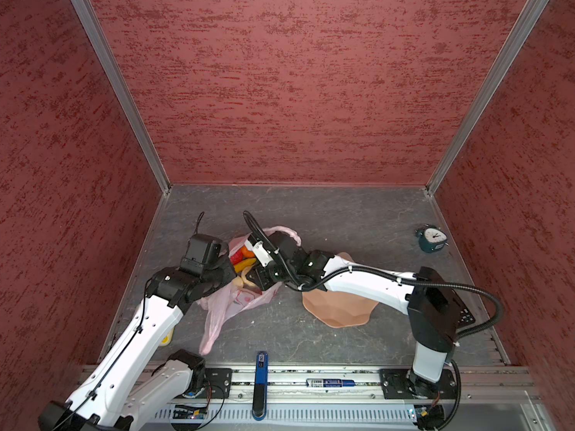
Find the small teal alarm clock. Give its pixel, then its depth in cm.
(432, 239), 101.9 cm
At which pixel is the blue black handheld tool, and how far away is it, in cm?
(259, 411), 67.2 cm
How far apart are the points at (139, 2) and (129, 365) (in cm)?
87.3
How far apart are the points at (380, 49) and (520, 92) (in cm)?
42.6
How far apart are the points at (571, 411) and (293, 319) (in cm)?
70.3
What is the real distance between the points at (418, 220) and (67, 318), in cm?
120.0
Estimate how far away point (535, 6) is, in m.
0.739
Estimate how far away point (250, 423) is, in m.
0.701
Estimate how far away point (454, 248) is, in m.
1.103
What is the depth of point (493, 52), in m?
0.848
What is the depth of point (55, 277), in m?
0.674
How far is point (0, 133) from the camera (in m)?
0.547
